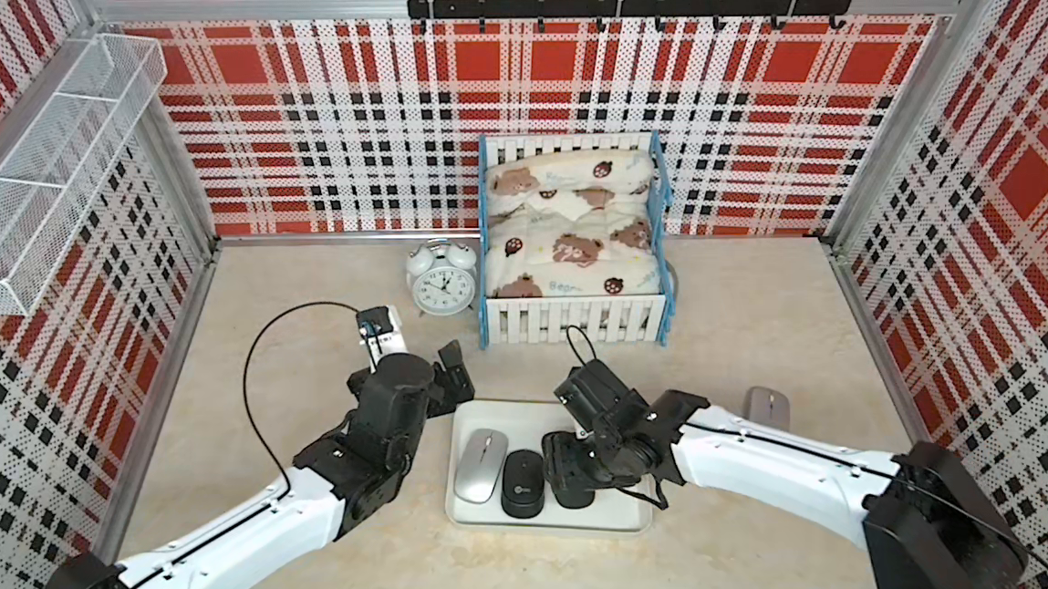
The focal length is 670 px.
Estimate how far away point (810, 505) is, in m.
0.518
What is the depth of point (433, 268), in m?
1.040
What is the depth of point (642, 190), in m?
1.127
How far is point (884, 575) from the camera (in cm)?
46.5
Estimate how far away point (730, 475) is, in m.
0.576
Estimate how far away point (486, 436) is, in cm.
95.9
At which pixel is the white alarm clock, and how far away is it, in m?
(443, 276), 1.063 m
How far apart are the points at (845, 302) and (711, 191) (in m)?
0.296
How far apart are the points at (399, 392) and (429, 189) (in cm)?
68.2
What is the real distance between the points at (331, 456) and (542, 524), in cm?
38.7
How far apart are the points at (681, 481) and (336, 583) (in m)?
0.476
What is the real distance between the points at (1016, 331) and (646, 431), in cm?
58.3
